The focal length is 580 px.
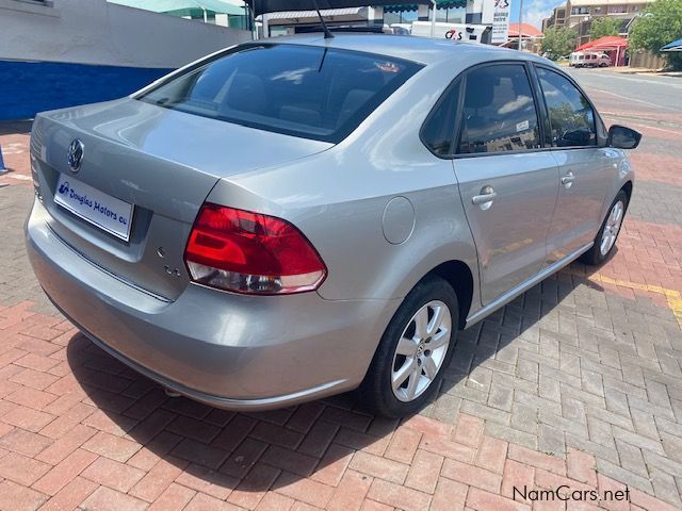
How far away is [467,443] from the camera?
105 inches

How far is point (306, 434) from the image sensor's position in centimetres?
265

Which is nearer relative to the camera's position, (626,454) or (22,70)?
(626,454)

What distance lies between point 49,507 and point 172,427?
23.0 inches

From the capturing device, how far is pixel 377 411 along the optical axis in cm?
265

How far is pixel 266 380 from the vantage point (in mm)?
2074

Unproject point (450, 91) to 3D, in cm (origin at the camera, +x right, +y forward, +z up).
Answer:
(51, 275, 78)

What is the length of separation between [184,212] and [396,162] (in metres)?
0.89

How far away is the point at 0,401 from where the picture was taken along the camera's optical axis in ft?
8.89

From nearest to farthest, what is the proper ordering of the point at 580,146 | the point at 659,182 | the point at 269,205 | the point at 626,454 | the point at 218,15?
the point at 269,205 < the point at 626,454 < the point at 580,146 < the point at 659,182 < the point at 218,15

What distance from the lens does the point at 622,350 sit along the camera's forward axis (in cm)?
369

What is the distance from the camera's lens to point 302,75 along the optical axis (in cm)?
282

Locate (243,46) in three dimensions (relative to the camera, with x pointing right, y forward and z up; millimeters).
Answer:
(-560, 3350, 1203)

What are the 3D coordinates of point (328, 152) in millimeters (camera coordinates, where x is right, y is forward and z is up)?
(-46, 2207, 389)

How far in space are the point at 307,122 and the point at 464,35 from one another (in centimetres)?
2011

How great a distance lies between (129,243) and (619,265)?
14.7ft

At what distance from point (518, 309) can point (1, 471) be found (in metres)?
3.22

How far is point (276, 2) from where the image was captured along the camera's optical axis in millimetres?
10141

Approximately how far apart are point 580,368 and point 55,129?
3.05 meters

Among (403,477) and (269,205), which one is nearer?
(269,205)

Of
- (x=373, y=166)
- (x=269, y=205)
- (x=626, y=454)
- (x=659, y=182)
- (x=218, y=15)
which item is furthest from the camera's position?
(x=218, y=15)

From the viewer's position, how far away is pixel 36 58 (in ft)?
33.2

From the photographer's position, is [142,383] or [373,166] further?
[142,383]
